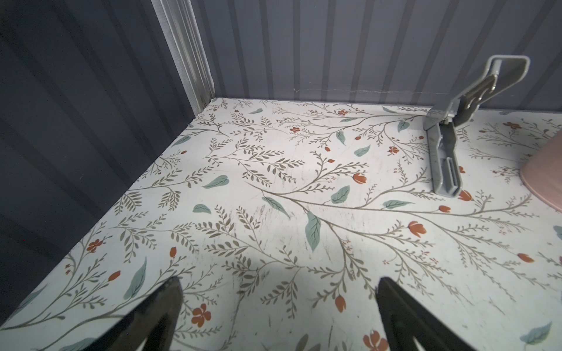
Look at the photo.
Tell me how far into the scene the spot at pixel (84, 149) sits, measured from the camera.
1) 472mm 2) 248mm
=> 2
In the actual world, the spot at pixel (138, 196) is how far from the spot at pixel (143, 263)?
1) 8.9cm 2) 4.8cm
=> 1
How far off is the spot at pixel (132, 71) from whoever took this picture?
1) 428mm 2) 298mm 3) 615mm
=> 2
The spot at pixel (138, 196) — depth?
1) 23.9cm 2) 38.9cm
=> 1
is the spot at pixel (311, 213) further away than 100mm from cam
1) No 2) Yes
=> 2
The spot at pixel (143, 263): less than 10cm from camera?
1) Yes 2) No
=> 2
